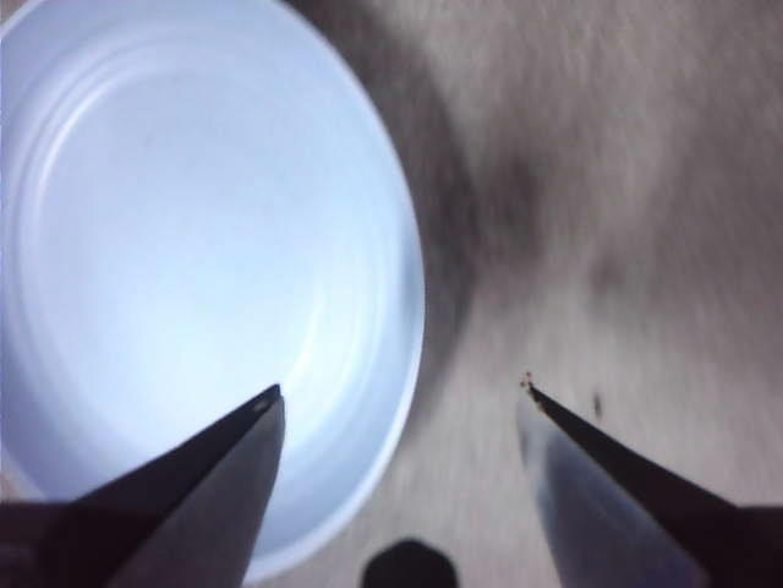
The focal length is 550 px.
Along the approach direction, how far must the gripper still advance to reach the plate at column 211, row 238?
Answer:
Roughly 8.0cm.
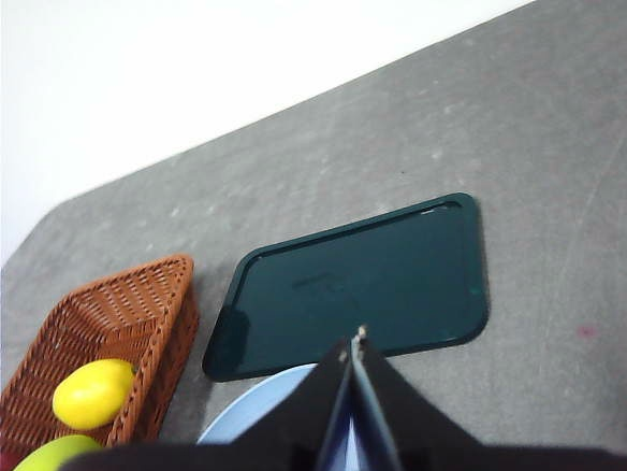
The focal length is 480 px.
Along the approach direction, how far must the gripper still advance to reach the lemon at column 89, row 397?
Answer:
Roughly 23.8cm.
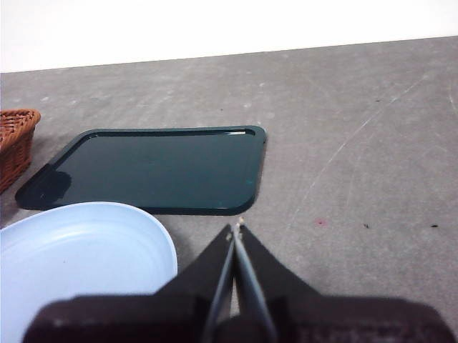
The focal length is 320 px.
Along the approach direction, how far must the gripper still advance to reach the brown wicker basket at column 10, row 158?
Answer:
Roughly 23.4cm.
